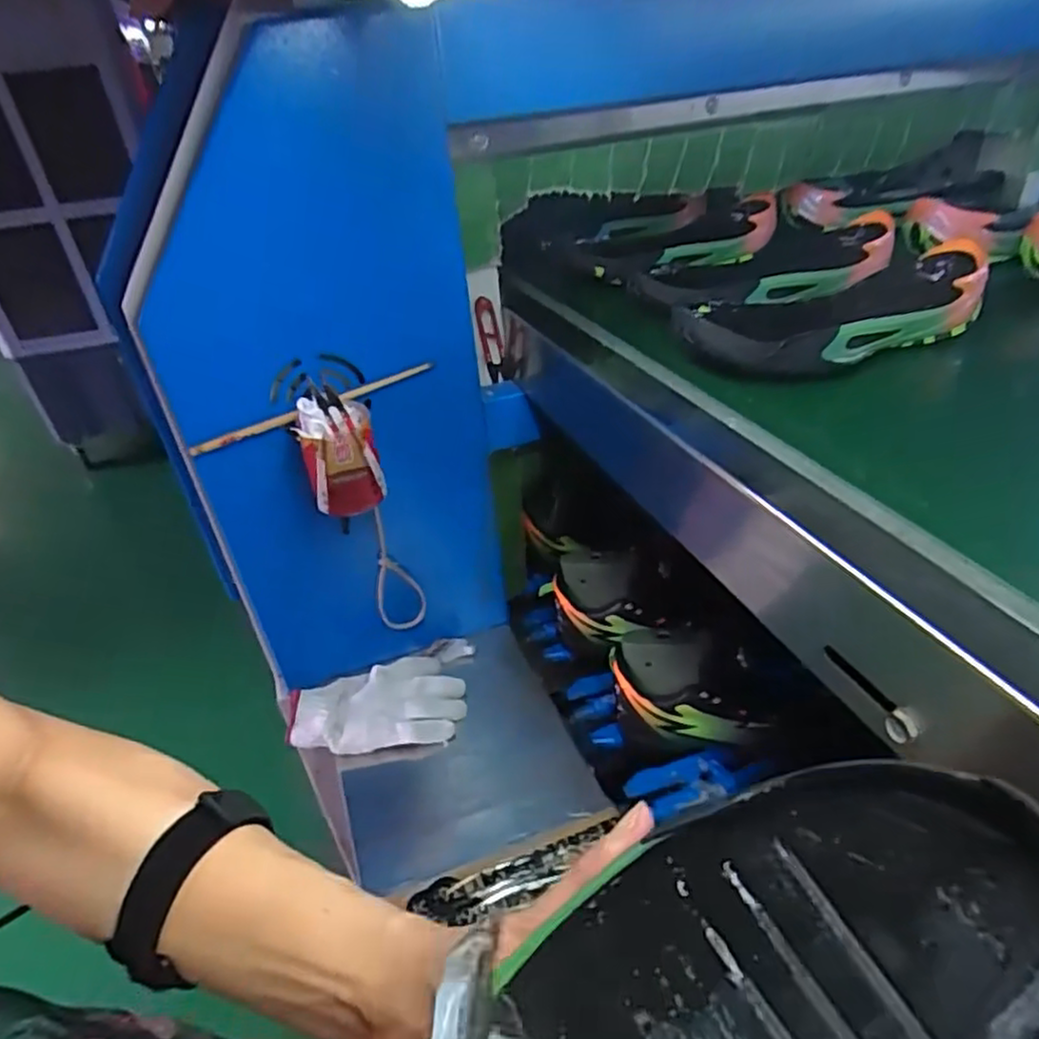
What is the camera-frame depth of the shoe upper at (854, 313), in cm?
53.9
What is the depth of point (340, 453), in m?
0.598
